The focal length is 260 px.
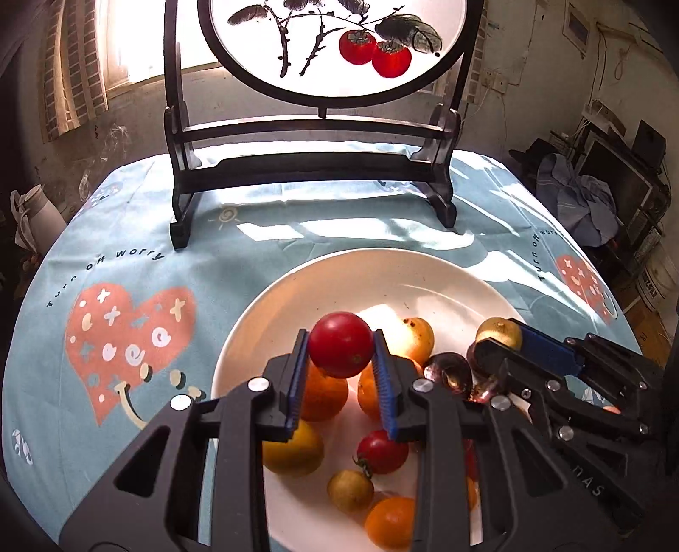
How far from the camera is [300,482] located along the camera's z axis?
12.2cm

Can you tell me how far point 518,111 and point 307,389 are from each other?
1371 millimetres

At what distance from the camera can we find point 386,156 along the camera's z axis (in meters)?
0.323

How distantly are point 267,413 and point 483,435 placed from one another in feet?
0.225

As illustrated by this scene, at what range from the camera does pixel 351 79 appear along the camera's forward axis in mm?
230

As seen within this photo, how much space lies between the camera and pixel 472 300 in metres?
0.222

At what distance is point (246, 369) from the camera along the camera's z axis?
15.9 cm

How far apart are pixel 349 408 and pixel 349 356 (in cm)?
8.7

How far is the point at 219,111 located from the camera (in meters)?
0.699

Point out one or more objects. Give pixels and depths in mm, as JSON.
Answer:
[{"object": "light blue printed cloth", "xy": [127, 272], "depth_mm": 210}, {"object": "red cherry tomato", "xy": [340, 350], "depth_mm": 102}, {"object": "dark wooden stand", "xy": [310, 166], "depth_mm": 309}, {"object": "fruit", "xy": [499, 332], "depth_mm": 116}, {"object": "white plate", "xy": [340, 276], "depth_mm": 220}]

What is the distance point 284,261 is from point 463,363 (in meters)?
0.178

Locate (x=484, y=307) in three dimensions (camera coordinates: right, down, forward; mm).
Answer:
(136, 36, 215)

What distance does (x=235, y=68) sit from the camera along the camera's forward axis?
208mm

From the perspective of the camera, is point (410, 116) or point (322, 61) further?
point (410, 116)

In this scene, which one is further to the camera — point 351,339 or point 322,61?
point 322,61

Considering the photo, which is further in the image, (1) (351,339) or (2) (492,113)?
(2) (492,113)

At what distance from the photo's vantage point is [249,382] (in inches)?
3.06

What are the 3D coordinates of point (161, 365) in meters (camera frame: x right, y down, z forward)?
(-0.141, 0.076, 0.161)
